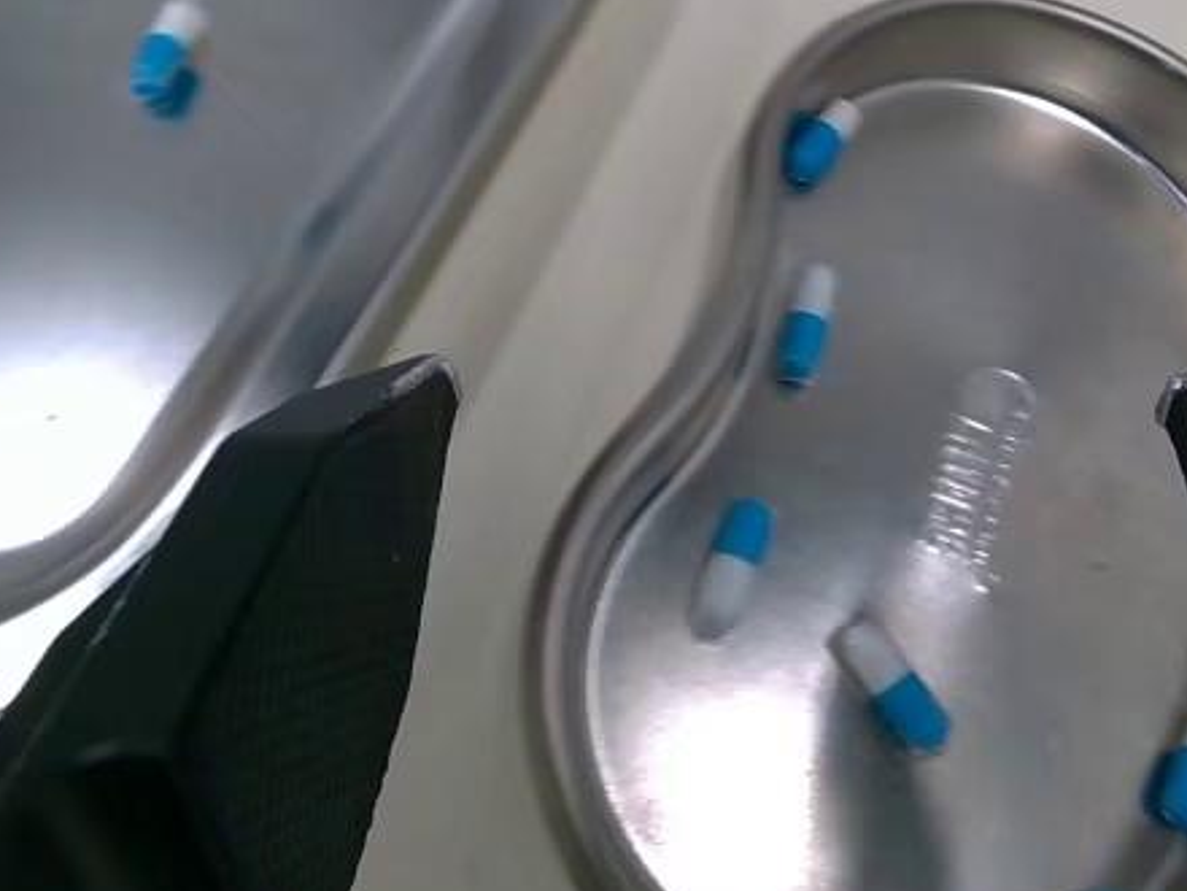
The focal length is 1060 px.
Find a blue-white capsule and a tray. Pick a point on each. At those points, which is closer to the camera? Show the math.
Blue-white capsule: at (899, 695), depth ≈ 16.1 cm
Tray: at (1053, 209), depth ≈ 22.2 cm
Compare the depths: 16.1 < 22.2
Closer to the camera: blue-white capsule
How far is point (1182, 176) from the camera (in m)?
0.224
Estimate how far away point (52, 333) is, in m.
0.173
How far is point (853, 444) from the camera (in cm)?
18.8
